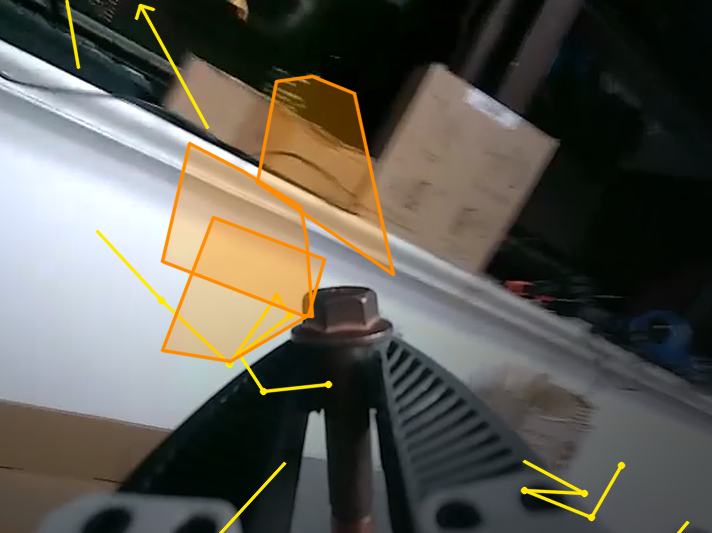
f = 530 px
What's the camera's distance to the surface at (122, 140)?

Approximately 410 millimetres.

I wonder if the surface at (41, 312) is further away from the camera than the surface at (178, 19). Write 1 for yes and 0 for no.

0

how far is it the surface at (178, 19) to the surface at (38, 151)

Approximately 225 millimetres.

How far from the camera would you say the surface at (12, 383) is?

Approximately 440 millimetres.

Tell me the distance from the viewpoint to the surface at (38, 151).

Approximately 400 millimetres.

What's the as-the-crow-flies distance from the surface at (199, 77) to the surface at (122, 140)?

Approximately 83 millimetres.

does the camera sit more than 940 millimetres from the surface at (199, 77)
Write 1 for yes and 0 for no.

0

